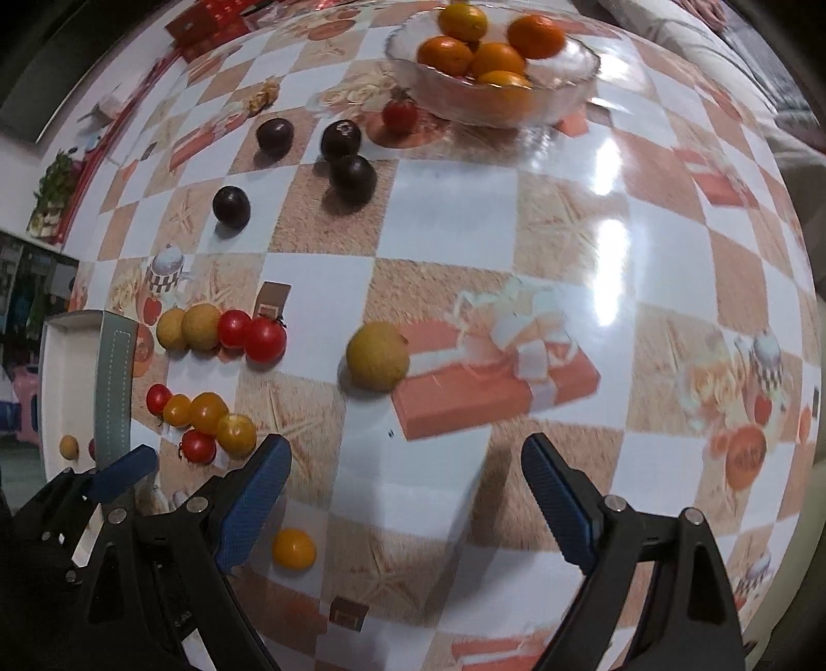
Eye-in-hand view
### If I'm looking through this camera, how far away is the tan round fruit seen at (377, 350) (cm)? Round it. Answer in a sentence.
Looking through the camera, the tan round fruit seen at (377, 350) is about 12 cm away.

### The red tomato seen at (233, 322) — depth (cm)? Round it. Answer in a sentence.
The distance from the camera to the red tomato seen at (233, 322) is 14 cm.

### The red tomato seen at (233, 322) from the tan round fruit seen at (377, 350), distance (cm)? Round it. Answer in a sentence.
Between the red tomato seen at (233, 322) and the tan round fruit seen at (377, 350), the distance is 8 cm.

